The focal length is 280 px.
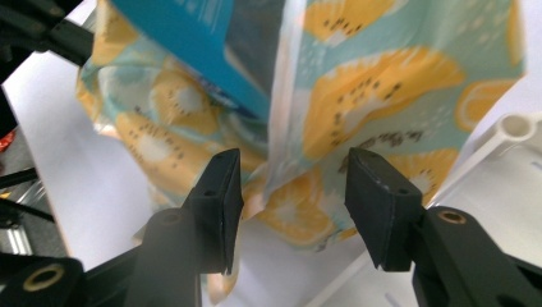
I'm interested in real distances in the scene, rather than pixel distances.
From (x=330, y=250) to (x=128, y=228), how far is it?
0.182 m

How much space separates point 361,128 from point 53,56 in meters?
0.434

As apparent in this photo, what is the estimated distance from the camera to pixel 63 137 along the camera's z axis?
1.039ft

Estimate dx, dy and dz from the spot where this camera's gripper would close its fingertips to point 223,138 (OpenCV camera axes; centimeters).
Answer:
(-2.9, -1.3, 0.8)

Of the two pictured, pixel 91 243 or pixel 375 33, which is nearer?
pixel 375 33

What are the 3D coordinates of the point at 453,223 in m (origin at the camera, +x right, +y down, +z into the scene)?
(0.042, 0.016, 0.063)

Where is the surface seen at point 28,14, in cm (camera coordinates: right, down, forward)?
(-16.9, -9.7, 19.3)

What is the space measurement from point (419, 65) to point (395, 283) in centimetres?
13.6

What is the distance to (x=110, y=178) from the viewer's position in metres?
0.276

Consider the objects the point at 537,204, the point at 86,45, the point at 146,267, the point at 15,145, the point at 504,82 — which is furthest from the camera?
the point at 15,145

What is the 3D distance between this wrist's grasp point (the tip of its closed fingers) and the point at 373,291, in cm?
11.5

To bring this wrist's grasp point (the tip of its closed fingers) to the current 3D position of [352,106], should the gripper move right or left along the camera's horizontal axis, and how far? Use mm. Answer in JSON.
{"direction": "right", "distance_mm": 18}

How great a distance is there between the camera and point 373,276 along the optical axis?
0.575ft

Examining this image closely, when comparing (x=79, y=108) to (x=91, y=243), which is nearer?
(x=91, y=243)

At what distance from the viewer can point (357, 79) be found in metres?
0.099

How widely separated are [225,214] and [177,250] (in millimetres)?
17

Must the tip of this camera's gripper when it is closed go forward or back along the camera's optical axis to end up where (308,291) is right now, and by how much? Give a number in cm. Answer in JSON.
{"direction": "forward", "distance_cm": 7.4}

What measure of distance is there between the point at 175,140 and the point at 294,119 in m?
0.067

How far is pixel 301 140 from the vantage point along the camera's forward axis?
0.095 meters

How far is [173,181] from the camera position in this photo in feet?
0.415

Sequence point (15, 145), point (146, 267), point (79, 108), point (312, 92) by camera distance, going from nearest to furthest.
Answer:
point (146, 267)
point (312, 92)
point (79, 108)
point (15, 145)

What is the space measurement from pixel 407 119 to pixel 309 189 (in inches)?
1.77

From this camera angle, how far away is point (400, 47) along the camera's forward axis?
0.099 m

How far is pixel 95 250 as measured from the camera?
0.851 ft

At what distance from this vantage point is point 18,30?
0.183 m

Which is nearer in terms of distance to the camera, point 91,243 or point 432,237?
point 432,237

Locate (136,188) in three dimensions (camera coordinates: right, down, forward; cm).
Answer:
(-12.7, 3.4, 26.2)
